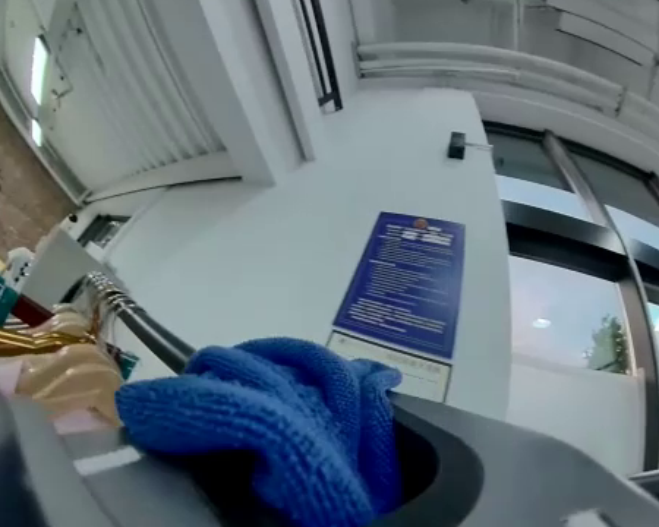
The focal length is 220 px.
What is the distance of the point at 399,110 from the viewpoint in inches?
59.90

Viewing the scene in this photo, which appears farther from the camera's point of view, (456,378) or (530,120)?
(530,120)

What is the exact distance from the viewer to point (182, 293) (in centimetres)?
79.1

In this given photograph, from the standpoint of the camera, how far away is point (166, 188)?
1693 millimetres

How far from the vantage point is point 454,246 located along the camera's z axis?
599 mm

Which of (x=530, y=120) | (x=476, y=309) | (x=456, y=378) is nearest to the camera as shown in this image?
(x=456, y=378)

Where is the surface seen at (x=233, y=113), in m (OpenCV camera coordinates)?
(-0.437, -0.677, 0.873)

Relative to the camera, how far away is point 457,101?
1536 millimetres

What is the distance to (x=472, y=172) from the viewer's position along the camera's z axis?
2.695 feet

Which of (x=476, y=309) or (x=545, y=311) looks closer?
(x=476, y=309)

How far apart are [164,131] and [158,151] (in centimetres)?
32.7

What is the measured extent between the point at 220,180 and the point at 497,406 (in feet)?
5.694

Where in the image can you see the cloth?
(274, 423)

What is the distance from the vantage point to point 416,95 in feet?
5.806

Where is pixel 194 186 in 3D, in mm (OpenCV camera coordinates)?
(-994, -572, 1480)

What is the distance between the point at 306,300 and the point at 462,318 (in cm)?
41.0

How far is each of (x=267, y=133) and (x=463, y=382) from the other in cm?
122.9

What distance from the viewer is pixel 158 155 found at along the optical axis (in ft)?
5.603
